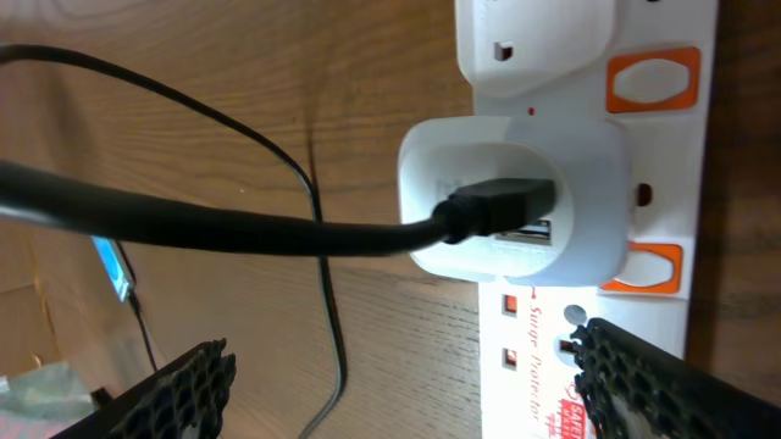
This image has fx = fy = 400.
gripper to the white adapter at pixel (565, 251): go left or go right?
Hmm, right.
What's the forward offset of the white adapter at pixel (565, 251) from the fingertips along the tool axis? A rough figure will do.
Approximately 14 mm.
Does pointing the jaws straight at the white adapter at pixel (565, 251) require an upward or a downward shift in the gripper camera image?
Go up.
